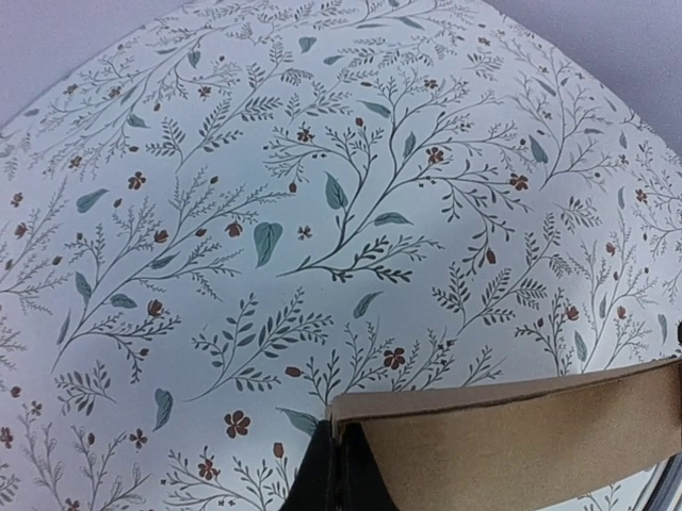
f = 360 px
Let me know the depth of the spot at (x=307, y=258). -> The spot at (x=307, y=258) sits about 24.1 centimeters away.
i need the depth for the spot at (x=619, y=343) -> Maybe 22.4 centimeters.
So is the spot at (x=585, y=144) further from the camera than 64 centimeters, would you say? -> No.
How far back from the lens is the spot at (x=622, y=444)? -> The depth is 11.0 centimeters.
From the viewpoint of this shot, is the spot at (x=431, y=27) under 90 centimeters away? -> Yes.
